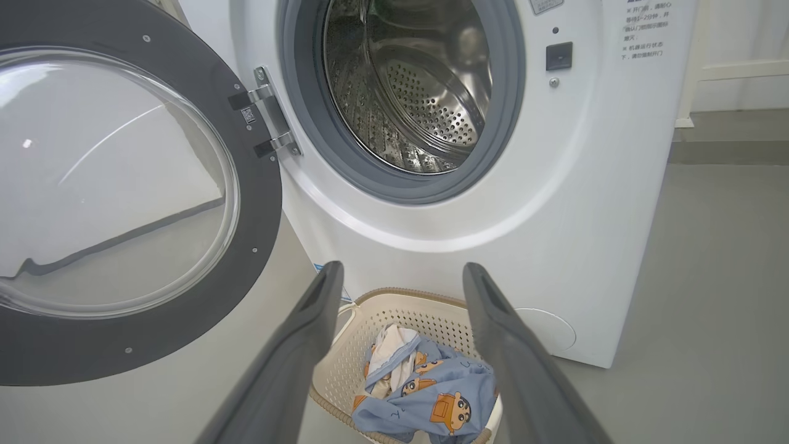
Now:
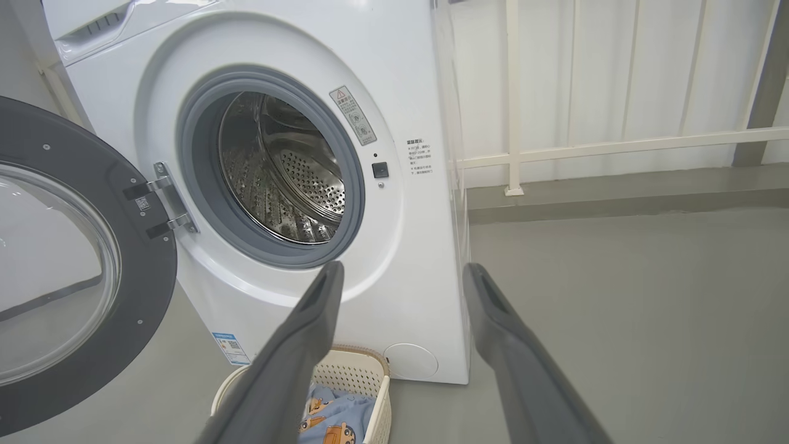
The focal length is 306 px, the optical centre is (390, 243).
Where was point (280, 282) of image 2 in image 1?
[388, 218]
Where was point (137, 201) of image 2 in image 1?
[242, 112]
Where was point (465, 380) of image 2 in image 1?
[607, 363]
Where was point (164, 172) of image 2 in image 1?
[265, 80]
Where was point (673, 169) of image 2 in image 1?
out of view
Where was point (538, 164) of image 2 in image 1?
[719, 85]
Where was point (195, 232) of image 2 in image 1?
[298, 154]
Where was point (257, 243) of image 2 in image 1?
[365, 171]
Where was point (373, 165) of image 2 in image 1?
[549, 49]
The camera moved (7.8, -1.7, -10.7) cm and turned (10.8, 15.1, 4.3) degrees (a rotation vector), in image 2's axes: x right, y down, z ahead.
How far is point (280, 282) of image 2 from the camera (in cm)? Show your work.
In image 1: (388, 218)
Lens distortion: small
Without the rotation = (388, 218) rotated by (-10.8, -15.1, -4.3) degrees = (305, 280)
Shift in x = 305 - 280 = 25 px
Pixels from centre = 305 - 390 = -85 px
Depth = (focal length * move right - pixels from centre * move ahead) / shift = (306 * 7.8 - (-85) * (-10.7)) / 25 = (2386.8 - 909.5) / 25 = 1477.3 / 25 = 59.1 cm
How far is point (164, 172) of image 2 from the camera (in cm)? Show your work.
In image 1: (265, 80)
Lens distortion: small
Without the rotation = (265, 80) rotated by (-10.8, -15.1, -4.3) degrees = (161, 142)
Shift in y = 142 - 172 = -30 px
Pixels from centre = 142 - 243 = -101 px
Depth = (focal length * move down - pixels from centre * move ahead) / shift = (306 * (-1.7) - (-101) * (-10.7)) / (-30) = (-520.2 - 1080.7) / (-30) = -1600.9 / (-30) = 53.4 cm
